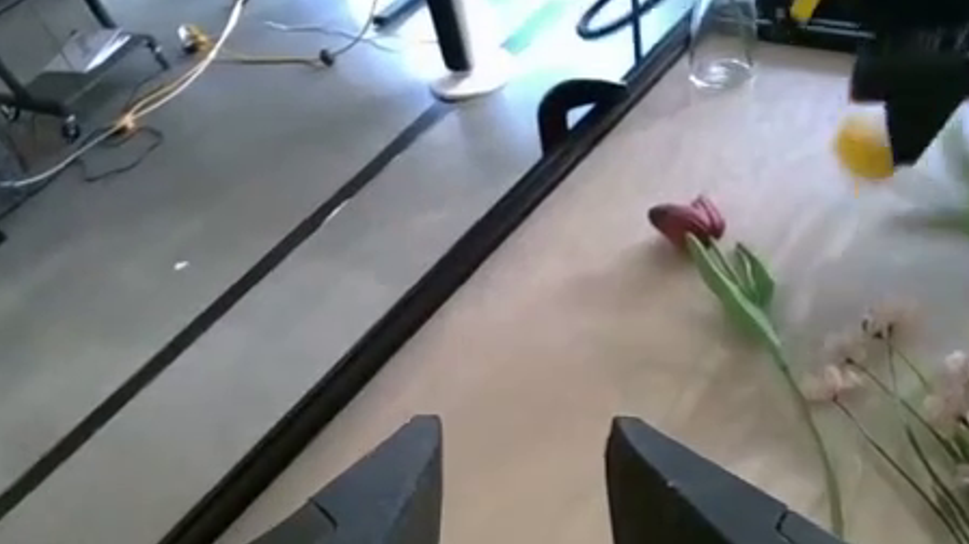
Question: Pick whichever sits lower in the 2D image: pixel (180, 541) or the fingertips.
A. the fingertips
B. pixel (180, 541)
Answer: B

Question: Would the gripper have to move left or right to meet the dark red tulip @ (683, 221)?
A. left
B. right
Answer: B

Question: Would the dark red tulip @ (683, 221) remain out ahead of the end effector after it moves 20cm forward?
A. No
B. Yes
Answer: B

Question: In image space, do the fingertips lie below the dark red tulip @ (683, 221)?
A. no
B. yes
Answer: B

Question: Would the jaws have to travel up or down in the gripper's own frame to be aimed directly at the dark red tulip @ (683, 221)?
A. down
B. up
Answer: A

